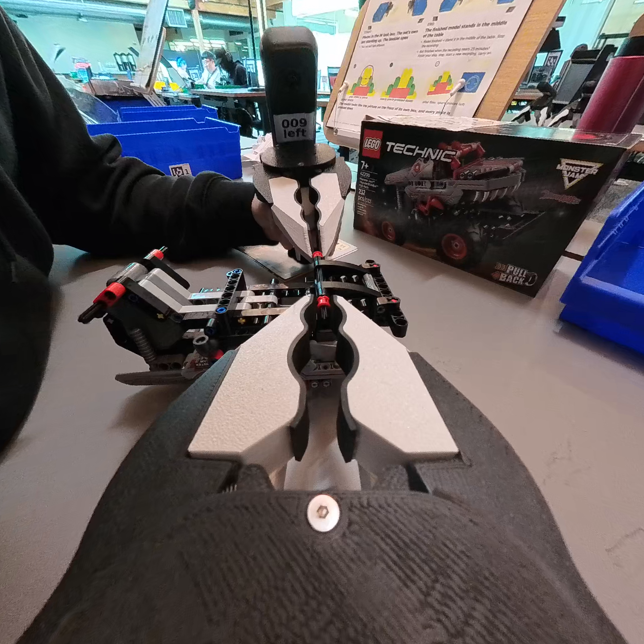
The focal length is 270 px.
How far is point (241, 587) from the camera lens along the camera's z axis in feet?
0.135

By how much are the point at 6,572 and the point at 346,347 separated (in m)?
0.199

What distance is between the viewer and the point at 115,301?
0.149 meters

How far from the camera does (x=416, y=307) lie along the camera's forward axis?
28.6 centimetres

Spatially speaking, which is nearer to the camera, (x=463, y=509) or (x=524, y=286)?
(x=463, y=509)

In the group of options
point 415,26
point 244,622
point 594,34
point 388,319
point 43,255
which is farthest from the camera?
point 594,34

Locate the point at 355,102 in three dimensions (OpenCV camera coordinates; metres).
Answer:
(0.063, -0.398, 0.496)

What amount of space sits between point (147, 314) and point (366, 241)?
317mm

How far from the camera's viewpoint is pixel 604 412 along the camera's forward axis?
195 millimetres

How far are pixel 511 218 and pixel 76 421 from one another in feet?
1.360

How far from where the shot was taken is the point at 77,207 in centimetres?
31.6

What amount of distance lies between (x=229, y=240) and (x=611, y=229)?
38.3cm

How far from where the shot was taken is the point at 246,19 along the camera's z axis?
186.22 inches

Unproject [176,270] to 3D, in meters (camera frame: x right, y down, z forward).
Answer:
(-0.181, -0.064, 0.343)

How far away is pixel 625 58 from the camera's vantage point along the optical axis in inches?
12.40

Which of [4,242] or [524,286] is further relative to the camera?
[524,286]

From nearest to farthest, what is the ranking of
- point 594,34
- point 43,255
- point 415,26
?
point 43,255 → point 415,26 → point 594,34

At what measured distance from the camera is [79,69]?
3922 millimetres

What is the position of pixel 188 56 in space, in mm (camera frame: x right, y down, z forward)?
(-1969, -3939, 4064)

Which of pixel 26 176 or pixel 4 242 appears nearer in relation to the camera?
pixel 4 242

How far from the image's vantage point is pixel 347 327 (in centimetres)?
10.7

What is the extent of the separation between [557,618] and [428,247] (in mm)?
367

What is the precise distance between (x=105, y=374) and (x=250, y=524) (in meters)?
0.238
